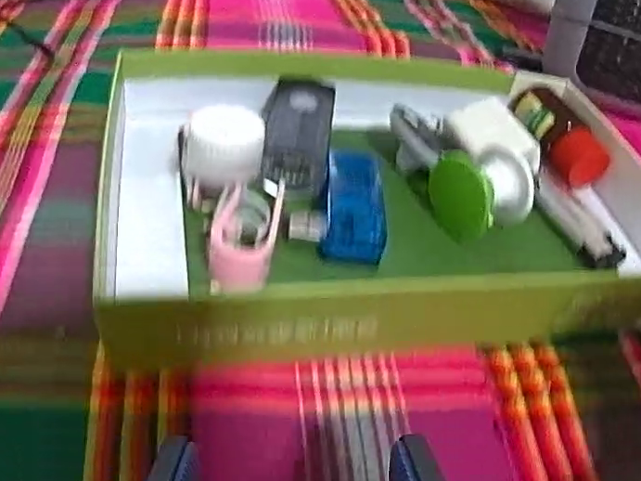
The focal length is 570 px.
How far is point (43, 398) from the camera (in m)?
0.158
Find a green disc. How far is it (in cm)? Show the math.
Pixel: (459, 198)
Edges: (447, 151), (474, 238)
Apparent size = √((474 - 447)² + (238 - 151)²) = 91 px
Physical size ≈ 3.6 cm
Depth = focal length × physical size / apparent size = 570 × 3.6 / 91 = 22.5 cm
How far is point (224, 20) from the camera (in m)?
0.333
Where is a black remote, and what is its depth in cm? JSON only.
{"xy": [299, 128], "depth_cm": 22.2}
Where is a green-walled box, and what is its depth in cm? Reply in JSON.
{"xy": [374, 317], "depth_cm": 16.3}
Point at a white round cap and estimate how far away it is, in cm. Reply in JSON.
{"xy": [222, 142], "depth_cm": 18.6}
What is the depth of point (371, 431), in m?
0.166
